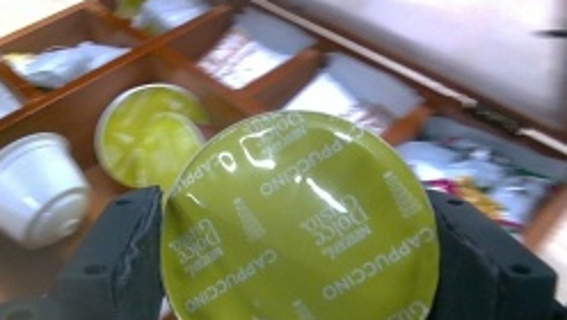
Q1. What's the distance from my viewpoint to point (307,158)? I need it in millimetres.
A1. It's 86 millimetres away.

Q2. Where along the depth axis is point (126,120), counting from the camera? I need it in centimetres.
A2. 22.7 centimetres.

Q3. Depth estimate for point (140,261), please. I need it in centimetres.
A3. It's about 7.6 centimetres away.

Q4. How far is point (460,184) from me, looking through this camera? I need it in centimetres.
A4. Roughly 19.6 centimetres from the viewpoint.

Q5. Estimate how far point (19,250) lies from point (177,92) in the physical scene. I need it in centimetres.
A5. 10.5 centimetres

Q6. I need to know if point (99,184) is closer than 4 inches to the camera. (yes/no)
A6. no

